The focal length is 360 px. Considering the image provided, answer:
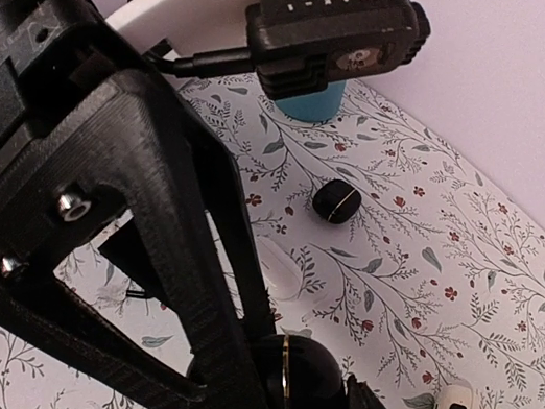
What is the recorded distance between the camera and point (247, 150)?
427mm

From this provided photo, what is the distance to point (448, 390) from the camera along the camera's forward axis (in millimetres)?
256

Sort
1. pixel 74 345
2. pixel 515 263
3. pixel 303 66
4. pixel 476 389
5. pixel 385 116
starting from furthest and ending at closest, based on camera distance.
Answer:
pixel 385 116
pixel 515 263
pixel 476 389
pixel 303 66
pixel 74 345

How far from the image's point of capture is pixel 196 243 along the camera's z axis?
6.7 centimetres

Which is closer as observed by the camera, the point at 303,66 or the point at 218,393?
the point at 218,393

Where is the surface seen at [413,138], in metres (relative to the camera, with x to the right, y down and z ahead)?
(0.212, -0.100, 0.501)

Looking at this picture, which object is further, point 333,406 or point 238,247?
point 238,247

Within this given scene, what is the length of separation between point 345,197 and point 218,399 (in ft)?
1.03

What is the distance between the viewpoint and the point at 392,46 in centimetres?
9.4

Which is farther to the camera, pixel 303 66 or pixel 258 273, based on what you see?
pixel 258 273

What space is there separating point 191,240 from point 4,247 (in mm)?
42

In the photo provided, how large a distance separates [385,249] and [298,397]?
12.15 inches

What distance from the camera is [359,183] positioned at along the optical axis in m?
0.42

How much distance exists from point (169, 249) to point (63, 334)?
1.31 inches

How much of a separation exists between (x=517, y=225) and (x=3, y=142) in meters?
0.55

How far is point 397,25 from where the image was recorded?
0.08 m

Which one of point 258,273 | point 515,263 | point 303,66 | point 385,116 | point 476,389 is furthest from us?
point 385,116

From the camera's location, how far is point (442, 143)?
0.51 metres

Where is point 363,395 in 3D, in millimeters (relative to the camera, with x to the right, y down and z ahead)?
(23, 47, 77)

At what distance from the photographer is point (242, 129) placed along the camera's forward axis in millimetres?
450

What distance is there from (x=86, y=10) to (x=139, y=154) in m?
0.04

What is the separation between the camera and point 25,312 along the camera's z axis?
6.3 cm

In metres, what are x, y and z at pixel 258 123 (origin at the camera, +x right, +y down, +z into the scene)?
(-0.018, -0.107, 0.464)
